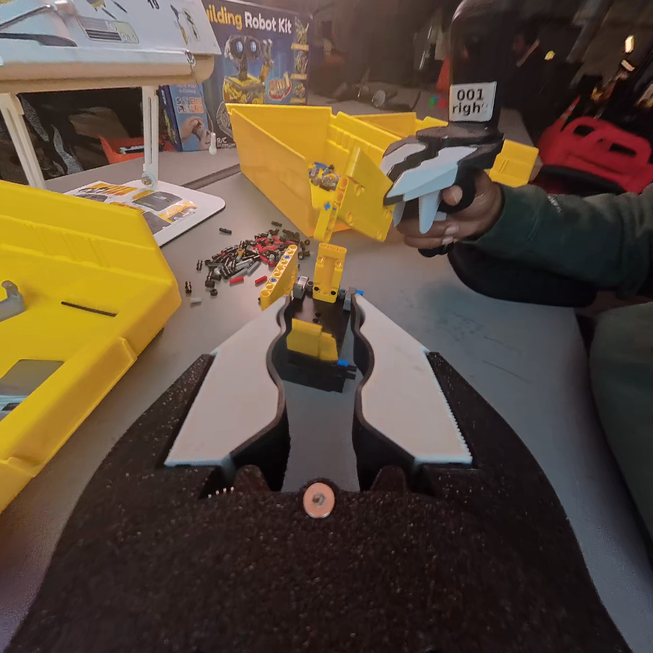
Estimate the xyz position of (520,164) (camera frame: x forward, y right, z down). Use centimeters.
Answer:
(52.1, 36.9, -30.9)

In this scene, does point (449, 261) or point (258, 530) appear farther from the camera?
point (449, 261)

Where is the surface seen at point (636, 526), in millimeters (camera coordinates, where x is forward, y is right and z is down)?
(183, 207, 134)

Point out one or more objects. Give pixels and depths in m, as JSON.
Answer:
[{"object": "loose yellow beam", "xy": [279, 275], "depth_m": 0.209}, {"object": "instruction sheet", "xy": [159, 205], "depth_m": 0.380}]

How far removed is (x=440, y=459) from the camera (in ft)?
0.21

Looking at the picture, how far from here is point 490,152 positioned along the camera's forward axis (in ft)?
0.71

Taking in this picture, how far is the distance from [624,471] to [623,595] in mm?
70

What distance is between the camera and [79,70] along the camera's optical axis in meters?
0.23

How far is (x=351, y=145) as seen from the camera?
522 millimetres

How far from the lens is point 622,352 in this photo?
22.6 centimetres

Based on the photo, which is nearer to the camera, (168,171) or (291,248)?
(291,248)

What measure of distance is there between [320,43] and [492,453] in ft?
3.53

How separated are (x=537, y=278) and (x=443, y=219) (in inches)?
6.55

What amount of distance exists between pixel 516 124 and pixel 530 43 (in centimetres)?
402.3

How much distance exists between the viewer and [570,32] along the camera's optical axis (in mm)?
3642

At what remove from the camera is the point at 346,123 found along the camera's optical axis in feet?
1.70

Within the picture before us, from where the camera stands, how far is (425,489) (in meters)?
0.06
